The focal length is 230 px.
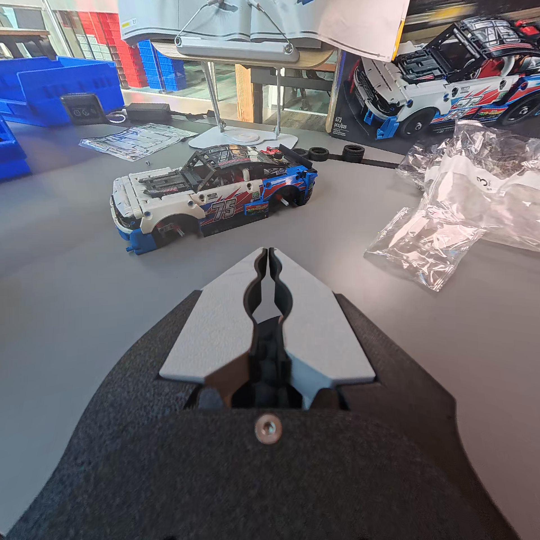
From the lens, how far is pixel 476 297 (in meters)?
0.236

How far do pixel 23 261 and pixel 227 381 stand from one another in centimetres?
32.1

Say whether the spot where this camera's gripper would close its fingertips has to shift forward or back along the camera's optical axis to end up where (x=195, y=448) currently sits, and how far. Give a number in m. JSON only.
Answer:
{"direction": "back", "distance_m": 0.106}

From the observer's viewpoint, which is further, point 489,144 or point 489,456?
point 489,144

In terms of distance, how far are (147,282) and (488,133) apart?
1.783 ft

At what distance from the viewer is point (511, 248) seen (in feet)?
0.963

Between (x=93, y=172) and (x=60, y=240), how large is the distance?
0.629 feet

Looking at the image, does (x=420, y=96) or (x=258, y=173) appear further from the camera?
(x=420, y=96)

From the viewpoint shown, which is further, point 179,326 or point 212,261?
point 212,261

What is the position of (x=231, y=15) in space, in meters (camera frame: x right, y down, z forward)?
(-0.062, -0.407, 0.362)

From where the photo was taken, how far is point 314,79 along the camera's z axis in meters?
1.458

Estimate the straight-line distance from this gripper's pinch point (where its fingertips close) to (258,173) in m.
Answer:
0.189

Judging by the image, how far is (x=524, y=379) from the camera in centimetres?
18.1

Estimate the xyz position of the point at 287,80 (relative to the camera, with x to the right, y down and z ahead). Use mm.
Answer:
(115, -1257, 1504)

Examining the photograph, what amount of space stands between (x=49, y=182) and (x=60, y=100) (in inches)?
14.08

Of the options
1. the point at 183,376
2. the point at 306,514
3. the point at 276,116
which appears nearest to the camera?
the point at 306,514

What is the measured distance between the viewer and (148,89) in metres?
4.208

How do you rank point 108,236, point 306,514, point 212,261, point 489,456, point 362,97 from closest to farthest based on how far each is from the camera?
point 306,514, point 489,456, point 212,261, point 108,236, point 362,97

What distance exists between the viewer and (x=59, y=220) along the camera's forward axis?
303 mm

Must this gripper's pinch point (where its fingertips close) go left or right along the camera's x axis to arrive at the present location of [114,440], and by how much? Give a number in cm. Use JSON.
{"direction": "left", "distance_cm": 3.5}

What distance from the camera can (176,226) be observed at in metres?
0.277

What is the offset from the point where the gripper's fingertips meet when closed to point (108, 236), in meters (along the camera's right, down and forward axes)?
(-0.203, -0.028, 0.133)

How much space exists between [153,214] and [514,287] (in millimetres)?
402

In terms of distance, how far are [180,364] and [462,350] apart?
0.237 metres

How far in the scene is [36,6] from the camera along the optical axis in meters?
2.017

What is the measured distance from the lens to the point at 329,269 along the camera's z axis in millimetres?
259

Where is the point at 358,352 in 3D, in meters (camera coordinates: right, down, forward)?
(0.028, 0.026, 0.071)
